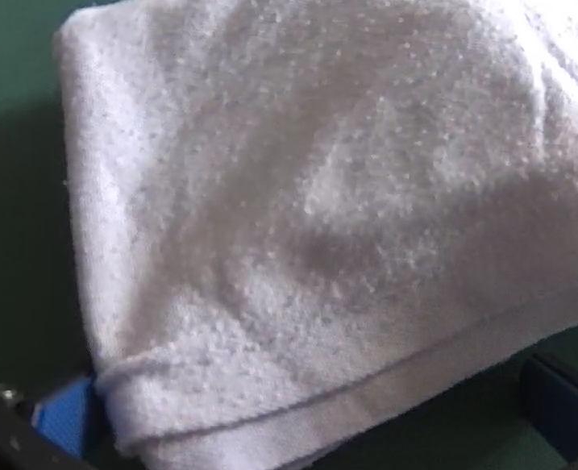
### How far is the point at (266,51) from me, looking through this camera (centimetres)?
That's 16.0cm.

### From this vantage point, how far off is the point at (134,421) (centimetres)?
Its depth is about 12.1cm.

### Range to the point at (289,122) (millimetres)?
Somewhere near 149mm.

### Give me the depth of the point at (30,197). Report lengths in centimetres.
Looks like 19.4cm.

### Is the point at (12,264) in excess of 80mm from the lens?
yep

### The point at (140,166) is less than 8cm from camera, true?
nope

